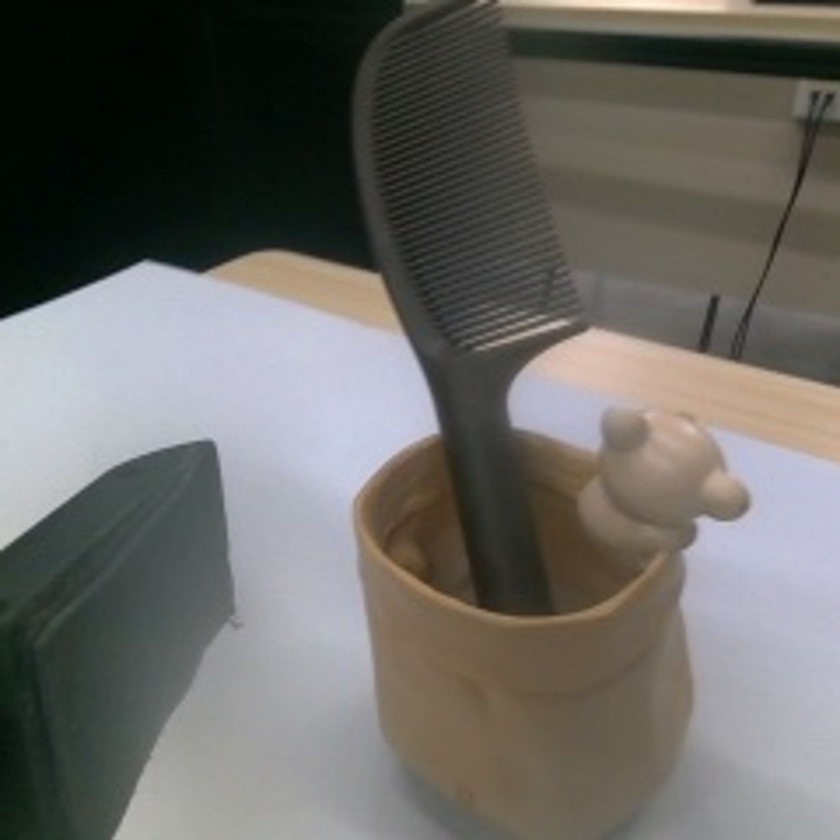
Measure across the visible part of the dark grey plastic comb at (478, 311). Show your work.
Real size ≈ 4.4 cm
Edges: (407, 331), (573, 285)
Apparent size = √((573 − 407)² + (331 − 285)²) = 172 px
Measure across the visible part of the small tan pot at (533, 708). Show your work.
Real size ≈ 7.1 cm
Edges: (373, 649), (679, 622)
Apparent size = √((679 − 373)² + (649 − 622)²) = 307 px
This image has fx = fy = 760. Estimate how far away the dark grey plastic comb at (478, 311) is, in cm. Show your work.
Depth = focal length × real size ÷ apparent size = 760 × 4.4 ÷ 172 = 19.4 cm
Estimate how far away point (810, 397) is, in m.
0.40
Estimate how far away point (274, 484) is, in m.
0.31
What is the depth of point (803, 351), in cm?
159.7
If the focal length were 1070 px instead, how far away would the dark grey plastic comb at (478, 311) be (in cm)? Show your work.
Depth = focal length × real size ÷ apparent size = 1070 × 4.4 ÷ 172 = 27.4 cm
